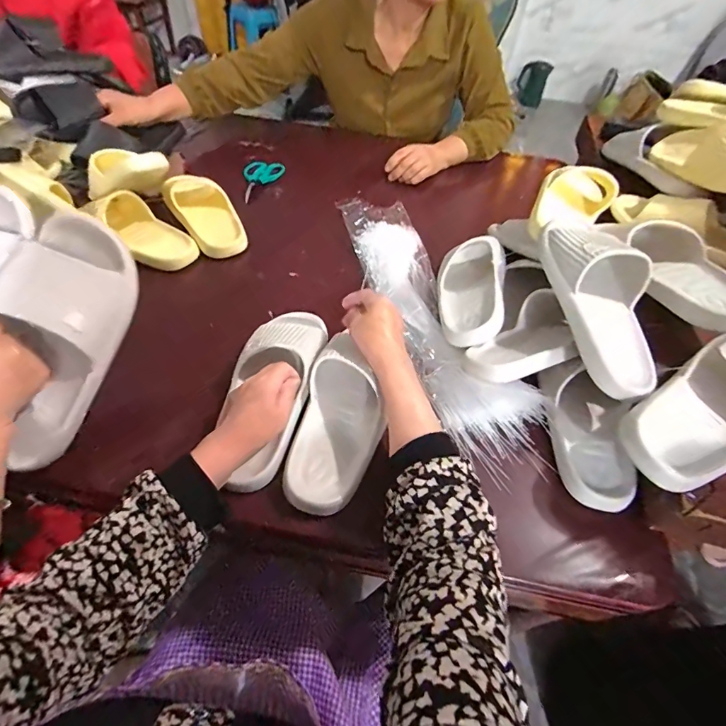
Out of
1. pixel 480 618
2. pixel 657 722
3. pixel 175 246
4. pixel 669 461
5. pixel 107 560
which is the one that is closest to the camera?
pixel 480 618

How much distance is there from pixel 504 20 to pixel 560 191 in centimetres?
112.2

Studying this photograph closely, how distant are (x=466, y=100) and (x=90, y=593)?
46.15 inches

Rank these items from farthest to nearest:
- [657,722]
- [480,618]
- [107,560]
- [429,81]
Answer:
[429,81]
[657,722]
[107,560]
[480,618]

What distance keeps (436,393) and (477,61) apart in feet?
2.854

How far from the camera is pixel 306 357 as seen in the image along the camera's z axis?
522 mm

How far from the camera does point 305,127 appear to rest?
3.485 feet

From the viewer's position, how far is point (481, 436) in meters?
0.520

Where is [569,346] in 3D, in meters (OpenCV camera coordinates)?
(0.267, -0.022, 0.537)

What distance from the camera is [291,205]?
0.867m

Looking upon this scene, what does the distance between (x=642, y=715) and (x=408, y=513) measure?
0.924 metres

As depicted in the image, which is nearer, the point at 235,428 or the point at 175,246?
the point at 235,428

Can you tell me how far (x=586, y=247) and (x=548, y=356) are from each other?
0.472 feet

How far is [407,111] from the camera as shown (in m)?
1.055

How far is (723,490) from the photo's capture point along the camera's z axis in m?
0.439

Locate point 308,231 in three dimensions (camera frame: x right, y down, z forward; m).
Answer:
(-0.107, -0.259, 0.821)

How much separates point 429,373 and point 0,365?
18.52 inches

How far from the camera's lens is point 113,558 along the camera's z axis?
36.4 cm

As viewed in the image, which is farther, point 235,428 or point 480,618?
point 235,428

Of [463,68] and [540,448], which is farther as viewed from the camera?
[463,68]

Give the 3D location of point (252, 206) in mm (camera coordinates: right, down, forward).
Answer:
(-223, -315, 838)

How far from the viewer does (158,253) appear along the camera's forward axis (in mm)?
695

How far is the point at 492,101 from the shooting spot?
992 mm
